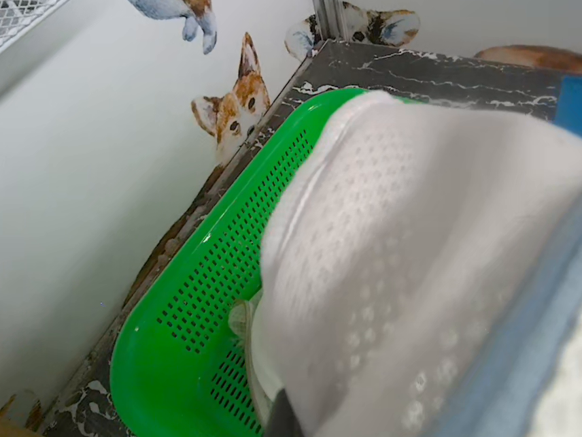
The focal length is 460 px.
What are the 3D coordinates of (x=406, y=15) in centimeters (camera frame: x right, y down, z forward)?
(18.9, -30.9, 70.0)

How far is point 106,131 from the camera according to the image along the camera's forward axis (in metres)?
0.484

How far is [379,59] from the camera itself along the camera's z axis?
701 mm

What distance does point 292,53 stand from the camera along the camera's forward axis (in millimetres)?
727

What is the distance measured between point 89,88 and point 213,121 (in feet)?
0.626

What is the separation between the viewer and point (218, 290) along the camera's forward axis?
473 mm

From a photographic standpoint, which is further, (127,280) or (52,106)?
(127,280)

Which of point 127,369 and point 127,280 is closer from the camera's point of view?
point 127,369

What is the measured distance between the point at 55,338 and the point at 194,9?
0.373 m

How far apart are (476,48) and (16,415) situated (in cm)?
73.3

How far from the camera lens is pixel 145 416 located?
14.59 inches

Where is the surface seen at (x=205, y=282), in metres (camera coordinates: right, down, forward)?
(-0.081, 0.055, 0.455)

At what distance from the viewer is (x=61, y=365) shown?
1.704ft

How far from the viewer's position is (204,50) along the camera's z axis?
56.7 cm

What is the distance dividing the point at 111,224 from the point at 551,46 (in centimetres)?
63.6

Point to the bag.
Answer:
[488,320]

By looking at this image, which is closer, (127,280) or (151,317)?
(151,317)

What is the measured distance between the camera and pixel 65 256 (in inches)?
19.15
